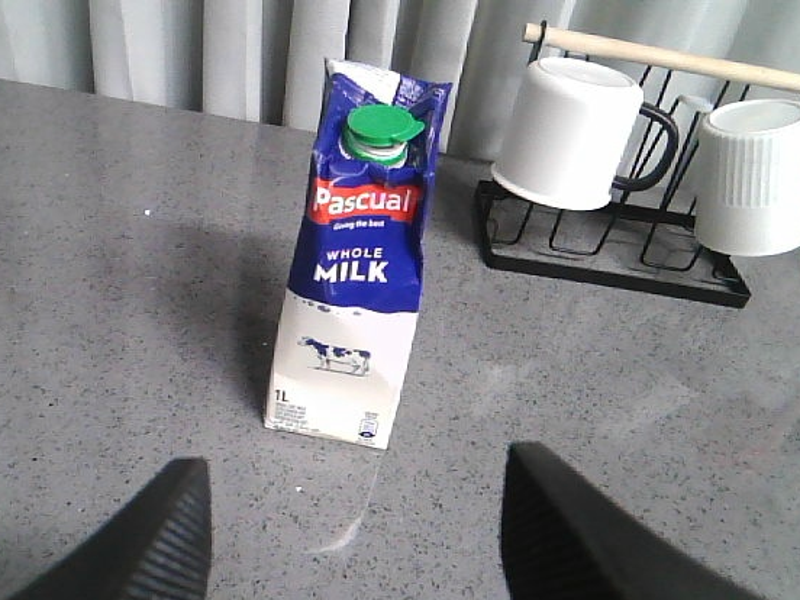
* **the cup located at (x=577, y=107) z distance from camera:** 50 centimetres
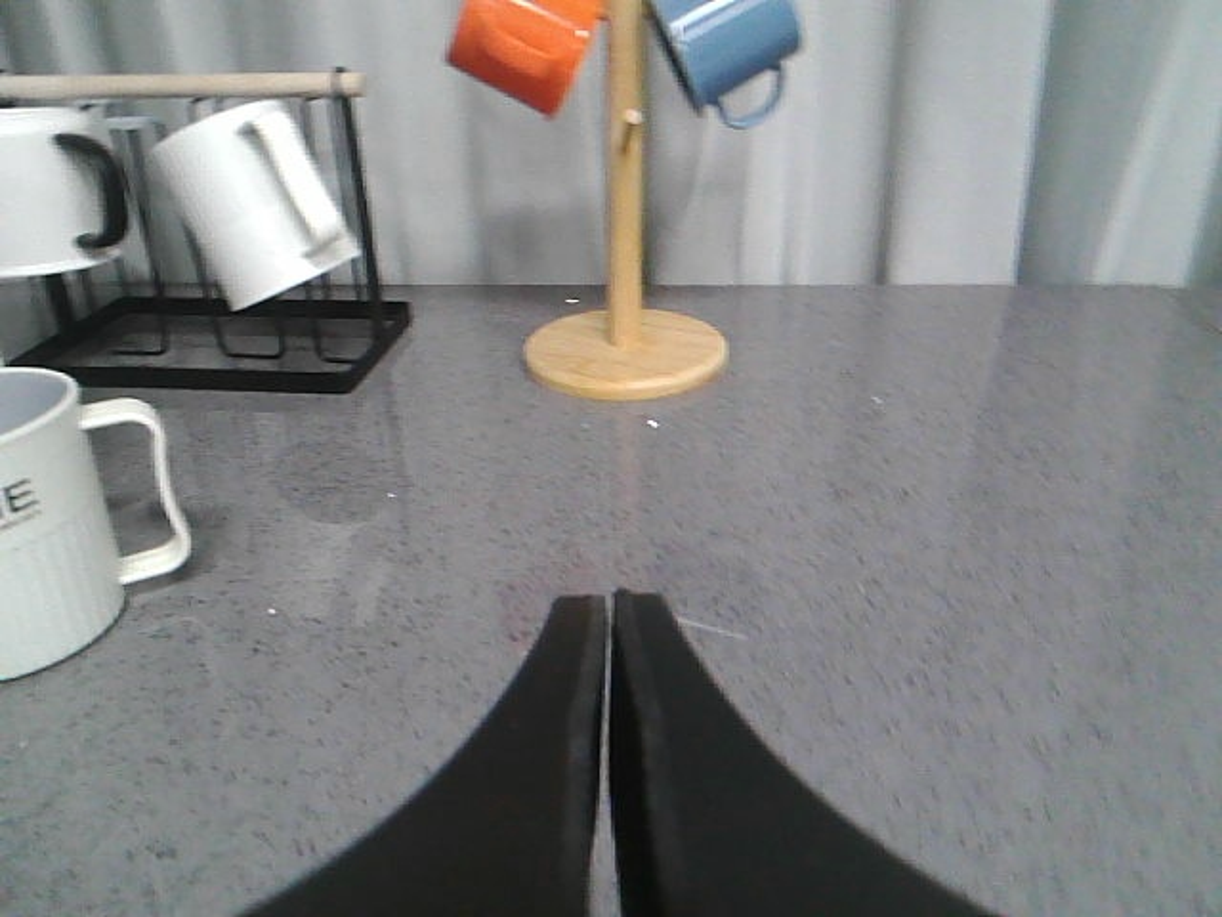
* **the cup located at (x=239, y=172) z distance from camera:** 53 centimetres
